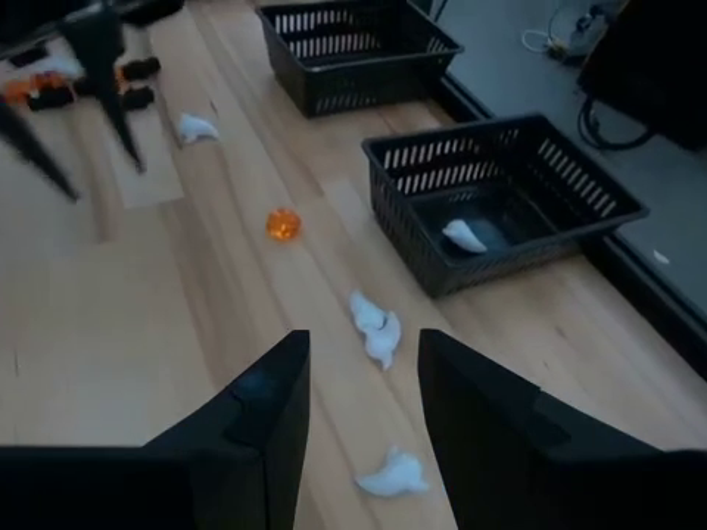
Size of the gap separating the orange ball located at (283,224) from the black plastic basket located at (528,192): 0.044m
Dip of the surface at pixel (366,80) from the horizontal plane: 83°
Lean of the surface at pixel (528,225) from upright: 86°
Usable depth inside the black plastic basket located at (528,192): 0.049m
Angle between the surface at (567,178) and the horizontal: 70°
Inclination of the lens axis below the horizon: 49°
